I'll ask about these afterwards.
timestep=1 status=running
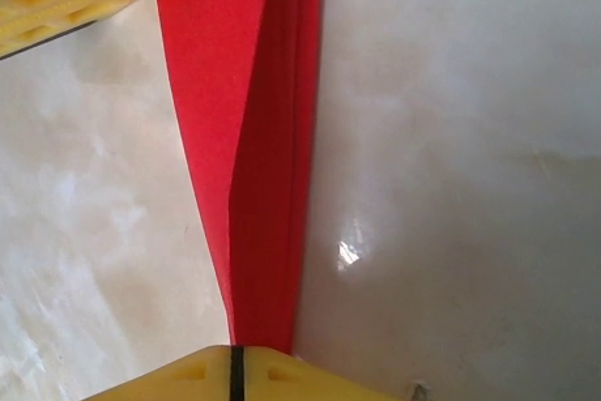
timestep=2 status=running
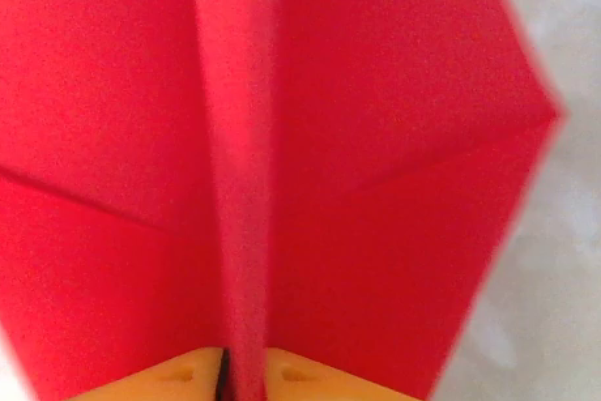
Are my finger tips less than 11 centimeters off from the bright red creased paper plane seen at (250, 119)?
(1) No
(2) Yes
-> (2)
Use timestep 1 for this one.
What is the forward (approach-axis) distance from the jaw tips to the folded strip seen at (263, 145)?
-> 1.6 centimeters
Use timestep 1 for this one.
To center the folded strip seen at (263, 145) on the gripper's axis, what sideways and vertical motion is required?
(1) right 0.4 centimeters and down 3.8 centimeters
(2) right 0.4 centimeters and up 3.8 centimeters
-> (2)
